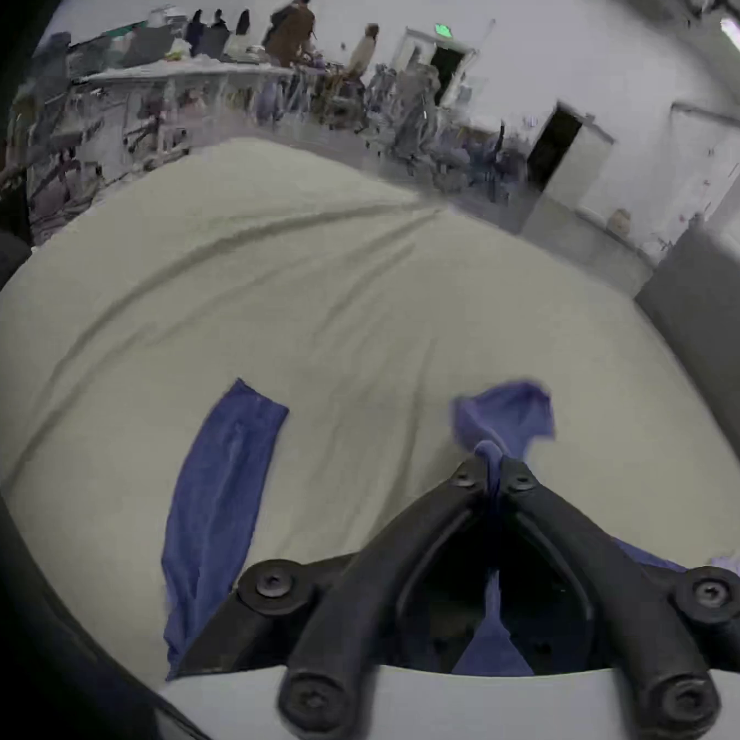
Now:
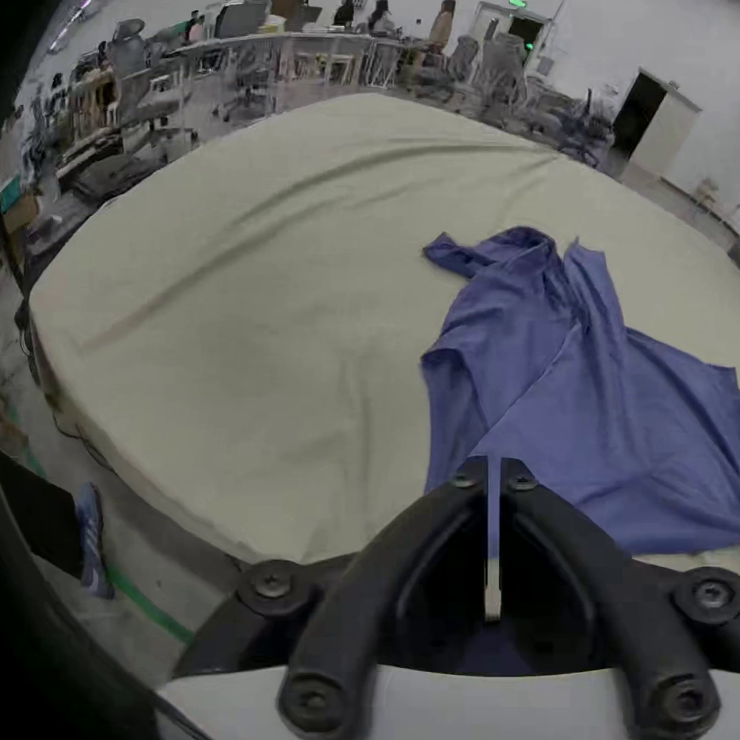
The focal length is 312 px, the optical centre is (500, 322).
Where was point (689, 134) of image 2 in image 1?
[603, 165]
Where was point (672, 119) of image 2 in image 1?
[586, 151]
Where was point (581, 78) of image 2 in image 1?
[497, 111]
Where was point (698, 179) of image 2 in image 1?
[611, 209]
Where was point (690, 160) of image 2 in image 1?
[604, 191]
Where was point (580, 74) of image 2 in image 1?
[497, 106]
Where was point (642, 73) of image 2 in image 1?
[560, 105]
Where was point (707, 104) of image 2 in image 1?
[622, 135]
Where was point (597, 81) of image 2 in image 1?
[514, 114]
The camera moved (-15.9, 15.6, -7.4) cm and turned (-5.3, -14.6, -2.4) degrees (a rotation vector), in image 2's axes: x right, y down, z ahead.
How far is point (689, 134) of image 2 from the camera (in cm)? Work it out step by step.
Match in image 1: (603, 165)
Lens distortion: too large to triangulate
Depth by eye ≈ 527.5 cm
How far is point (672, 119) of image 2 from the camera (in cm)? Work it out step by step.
Match in image 1: (586, 151)
Lens distortion: too large to triangulate
Depth by eye ≈ 517.2 cm
